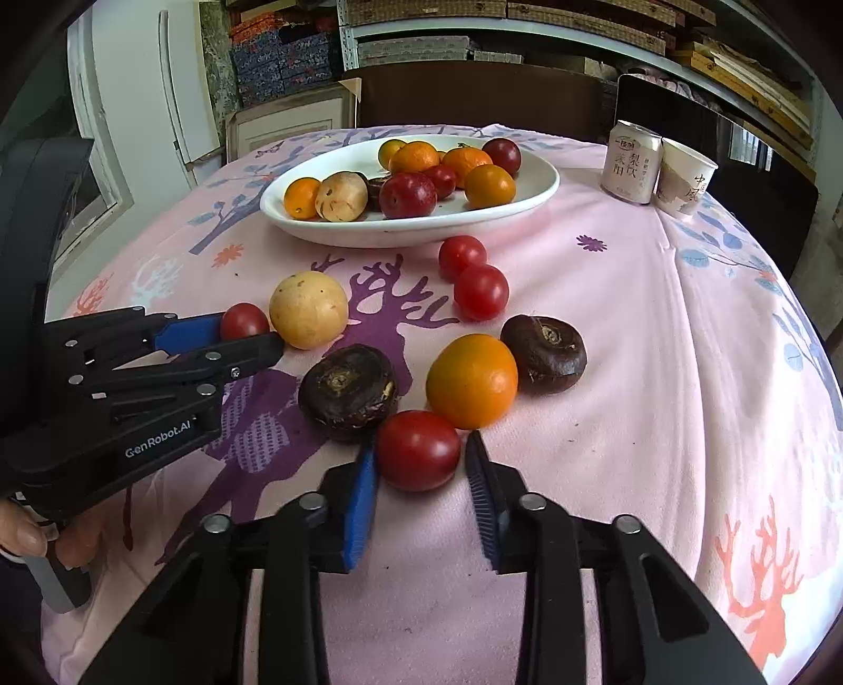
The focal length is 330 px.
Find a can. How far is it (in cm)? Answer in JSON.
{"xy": [633, 155], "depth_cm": 23.5}
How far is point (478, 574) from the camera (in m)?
0.10
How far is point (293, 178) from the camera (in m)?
0.27
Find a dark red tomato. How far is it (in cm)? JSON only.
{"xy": [417, 446], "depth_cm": 10.3}
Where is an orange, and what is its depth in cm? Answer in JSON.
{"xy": [472, 379], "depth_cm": 11.1}
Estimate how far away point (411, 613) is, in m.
0.09
